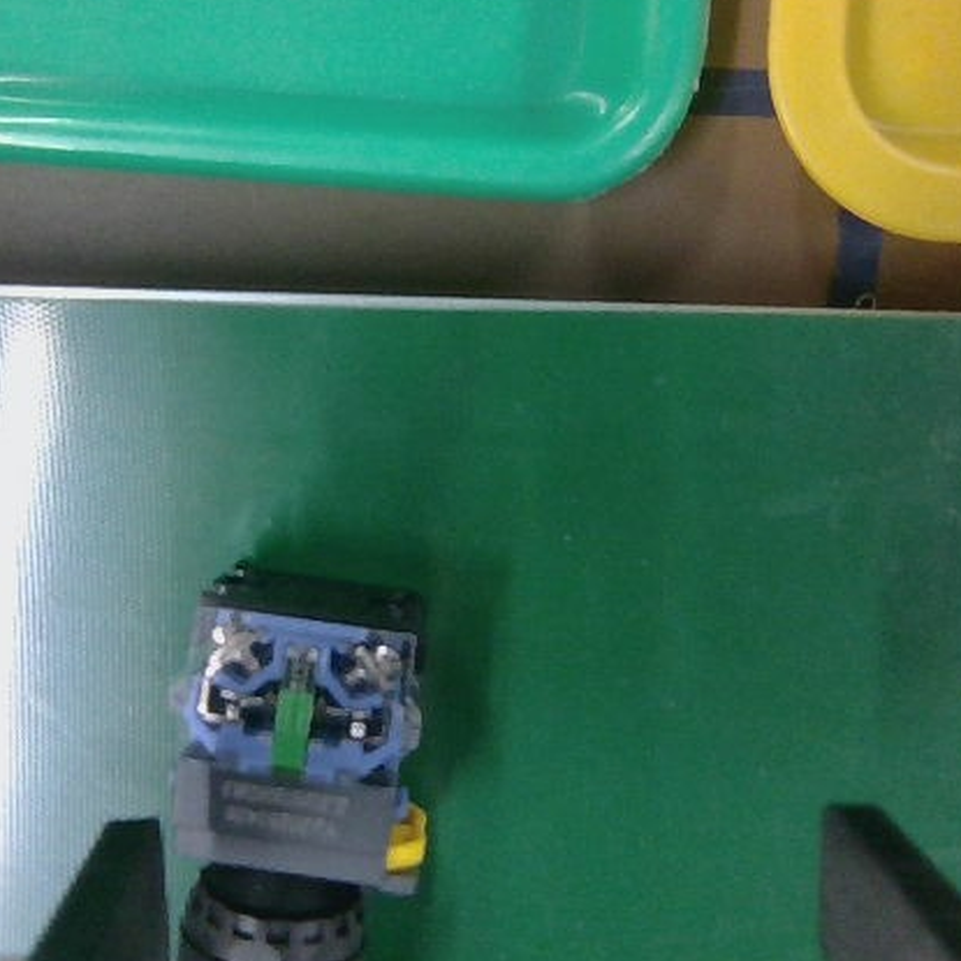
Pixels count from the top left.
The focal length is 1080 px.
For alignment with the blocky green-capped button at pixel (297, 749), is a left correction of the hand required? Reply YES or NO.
YES
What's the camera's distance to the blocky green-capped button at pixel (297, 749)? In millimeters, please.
It's roughly 153 mm from the lens.
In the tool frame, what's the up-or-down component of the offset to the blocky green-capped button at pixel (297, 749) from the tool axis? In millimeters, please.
15 mm up relative to the gripper axis.
